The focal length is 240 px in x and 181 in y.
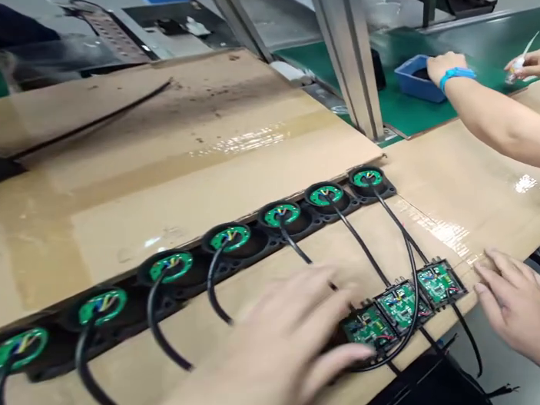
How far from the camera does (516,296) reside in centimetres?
18.5

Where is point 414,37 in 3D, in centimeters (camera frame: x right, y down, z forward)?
(37.7, -70.9, 68.2)

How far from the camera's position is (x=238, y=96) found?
595 millimetres

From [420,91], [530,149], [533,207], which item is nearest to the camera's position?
[530,149]

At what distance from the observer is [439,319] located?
0.255 meters

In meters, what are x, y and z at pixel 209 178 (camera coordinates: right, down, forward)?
(-0.075, -0.046, 0.477)

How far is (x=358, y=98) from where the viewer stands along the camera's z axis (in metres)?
0.374

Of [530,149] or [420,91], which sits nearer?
[530,149]

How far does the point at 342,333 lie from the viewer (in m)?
0.307

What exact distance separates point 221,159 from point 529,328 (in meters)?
0.525

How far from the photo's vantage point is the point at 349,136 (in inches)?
16.92

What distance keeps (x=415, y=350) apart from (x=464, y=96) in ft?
1.548

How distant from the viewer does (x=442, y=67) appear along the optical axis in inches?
14.13

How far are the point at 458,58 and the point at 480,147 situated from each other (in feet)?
0.717

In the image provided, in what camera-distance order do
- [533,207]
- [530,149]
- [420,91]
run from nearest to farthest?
[530,149]
[533,207]
[420,91]

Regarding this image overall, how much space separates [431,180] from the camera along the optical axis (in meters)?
0.363

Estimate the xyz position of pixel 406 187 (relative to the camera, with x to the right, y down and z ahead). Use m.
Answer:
(0.192, -0.035, 0.376)

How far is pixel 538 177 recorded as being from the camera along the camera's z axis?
10.89 inches

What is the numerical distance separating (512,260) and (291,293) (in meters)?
0.263

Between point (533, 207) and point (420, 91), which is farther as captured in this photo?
point (420, 91)

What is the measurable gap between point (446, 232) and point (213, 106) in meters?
0.518

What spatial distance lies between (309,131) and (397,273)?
0.346 m
